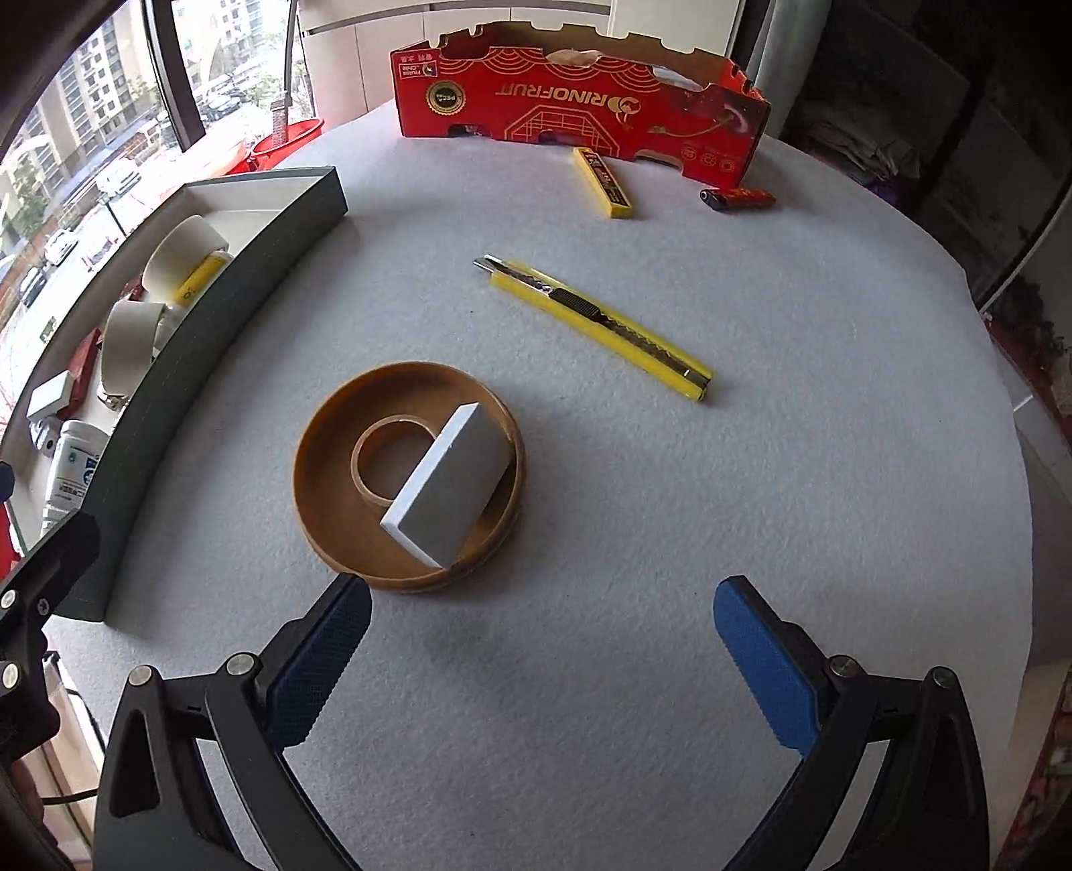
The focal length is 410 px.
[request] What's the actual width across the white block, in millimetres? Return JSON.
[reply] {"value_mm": 25}
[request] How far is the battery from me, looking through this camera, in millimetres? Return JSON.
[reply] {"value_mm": 234}
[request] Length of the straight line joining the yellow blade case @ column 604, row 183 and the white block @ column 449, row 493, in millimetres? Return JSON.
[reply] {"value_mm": 226}
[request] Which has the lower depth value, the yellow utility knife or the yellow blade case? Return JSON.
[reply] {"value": "yellow utility knife"}
